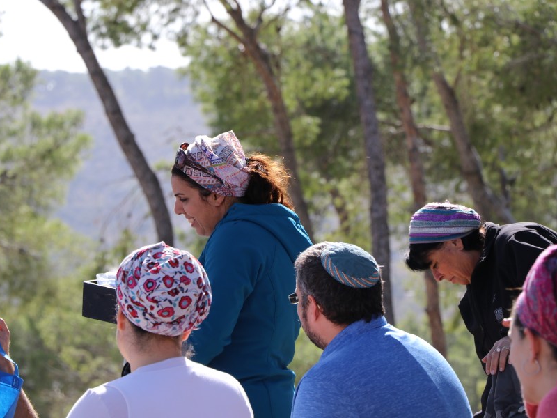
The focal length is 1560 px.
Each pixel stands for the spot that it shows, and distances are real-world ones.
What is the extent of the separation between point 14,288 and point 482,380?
146 ft

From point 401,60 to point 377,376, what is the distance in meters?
17.3

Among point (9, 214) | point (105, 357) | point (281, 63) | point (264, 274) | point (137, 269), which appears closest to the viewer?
point (137, 269)

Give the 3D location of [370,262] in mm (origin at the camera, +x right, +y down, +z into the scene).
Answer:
(260, 154, 4435)

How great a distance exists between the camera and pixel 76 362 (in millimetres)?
50630

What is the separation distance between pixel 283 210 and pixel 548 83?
15774 mm

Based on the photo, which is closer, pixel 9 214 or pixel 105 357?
pixel 9 214

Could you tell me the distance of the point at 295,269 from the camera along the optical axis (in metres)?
5.13

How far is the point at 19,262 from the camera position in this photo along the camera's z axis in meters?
33.9

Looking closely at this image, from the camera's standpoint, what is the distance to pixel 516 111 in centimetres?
2366

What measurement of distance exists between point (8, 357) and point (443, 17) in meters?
17.9

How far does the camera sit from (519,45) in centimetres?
2167

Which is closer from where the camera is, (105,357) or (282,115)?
(282,115)

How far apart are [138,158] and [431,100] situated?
18.7 m

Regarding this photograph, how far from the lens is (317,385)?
13.6ft

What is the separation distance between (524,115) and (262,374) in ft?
60.8

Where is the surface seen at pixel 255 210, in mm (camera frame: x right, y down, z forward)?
(-84, 4, 5597)

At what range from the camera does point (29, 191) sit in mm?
34103

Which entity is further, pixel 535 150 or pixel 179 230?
pixel 179 230

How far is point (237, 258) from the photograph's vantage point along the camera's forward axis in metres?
5.22

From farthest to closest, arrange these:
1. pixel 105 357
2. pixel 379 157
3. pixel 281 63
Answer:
pixel 105 357 > pixel 281 63 > pixel 379 157

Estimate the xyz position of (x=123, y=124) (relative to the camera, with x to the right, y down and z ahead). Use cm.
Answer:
(-166, -90, 1667)

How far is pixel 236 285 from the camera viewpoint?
5.12 meters
